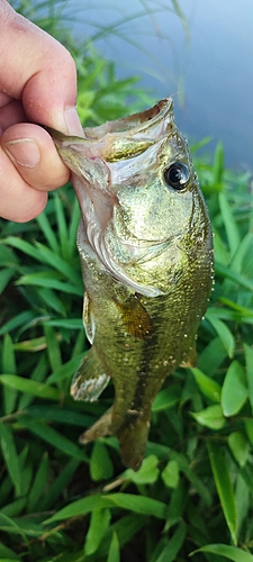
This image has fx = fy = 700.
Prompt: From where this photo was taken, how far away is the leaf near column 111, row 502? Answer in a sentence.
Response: The estimated depth of the leaf near column 111, row 502 from the camera is 59.8 centimeters.

